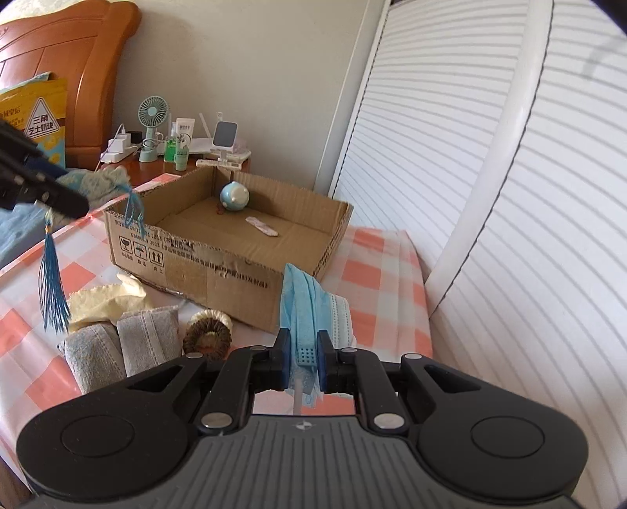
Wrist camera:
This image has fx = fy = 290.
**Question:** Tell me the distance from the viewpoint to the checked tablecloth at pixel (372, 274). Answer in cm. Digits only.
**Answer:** 42.1

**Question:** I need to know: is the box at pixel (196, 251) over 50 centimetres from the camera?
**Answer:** nope

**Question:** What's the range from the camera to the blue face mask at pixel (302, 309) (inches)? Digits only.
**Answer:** 6.2

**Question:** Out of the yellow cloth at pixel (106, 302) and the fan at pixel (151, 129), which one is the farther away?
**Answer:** fan

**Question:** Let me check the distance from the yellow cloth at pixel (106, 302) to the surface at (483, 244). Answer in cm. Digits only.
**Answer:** 45.3

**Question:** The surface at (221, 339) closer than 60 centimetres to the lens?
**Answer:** yep

